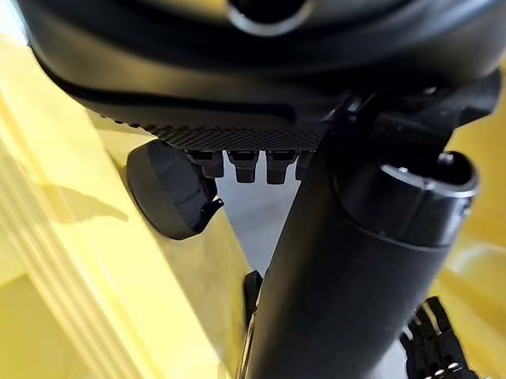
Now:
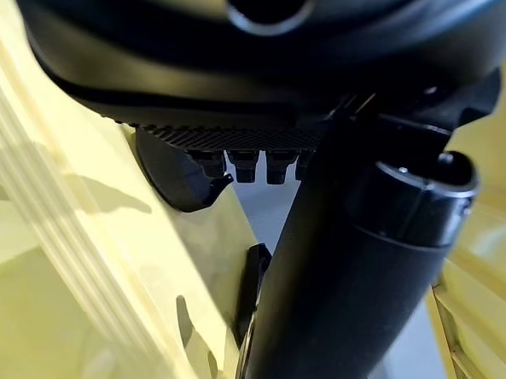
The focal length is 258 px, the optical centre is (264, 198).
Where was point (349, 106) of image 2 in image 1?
on the gripper
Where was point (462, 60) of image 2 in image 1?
on the gripper
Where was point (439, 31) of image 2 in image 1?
on the gripper
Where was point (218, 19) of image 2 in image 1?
on the gripper
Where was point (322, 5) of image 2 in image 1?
on the gripper
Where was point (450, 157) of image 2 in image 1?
on the gripper
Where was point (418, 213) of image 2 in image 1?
on the gripper
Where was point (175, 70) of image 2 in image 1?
on the gripper
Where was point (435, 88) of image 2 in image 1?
on the gripper
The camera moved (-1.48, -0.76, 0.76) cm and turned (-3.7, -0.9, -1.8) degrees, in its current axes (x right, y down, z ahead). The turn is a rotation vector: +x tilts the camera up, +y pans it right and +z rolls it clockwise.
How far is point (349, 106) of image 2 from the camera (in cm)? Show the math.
Same point in image 1: it moves with the camera, so can't triangulate
Depth ≈ 5.2 cm
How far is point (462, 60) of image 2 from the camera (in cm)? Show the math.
Same point in image 1: it moves with the camera, so can't triangulate
Depth ≈ 4.2 cm
